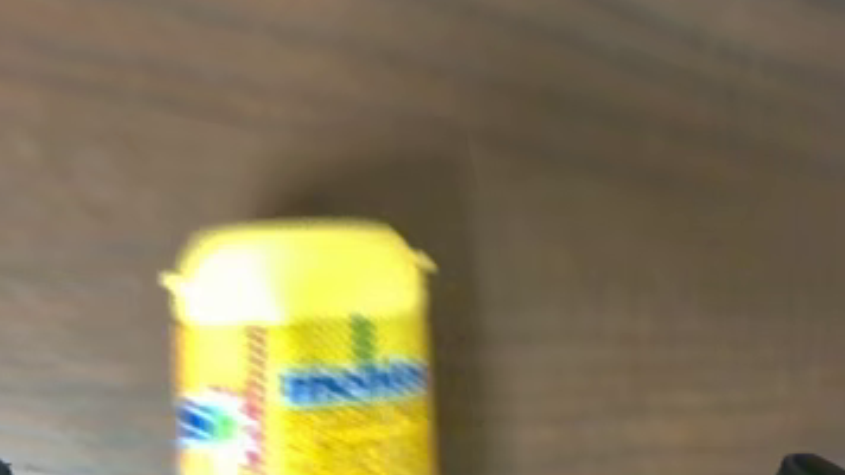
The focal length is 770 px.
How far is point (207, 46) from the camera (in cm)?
21.7
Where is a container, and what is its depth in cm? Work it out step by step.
Position in the image: (302, 350)
Edges: (178, 449), (432, 440)
Size in pixels = √((432 − 178)² + (449 − 440)²) = 254 px
Physical size ≈ 5.4 cm
Depth = focal length × physical size ÷ size in pixels = 770 × 5.4 ÷ 254 = 16.4 cm
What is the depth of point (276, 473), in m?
0.151
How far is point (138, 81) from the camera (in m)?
0.215
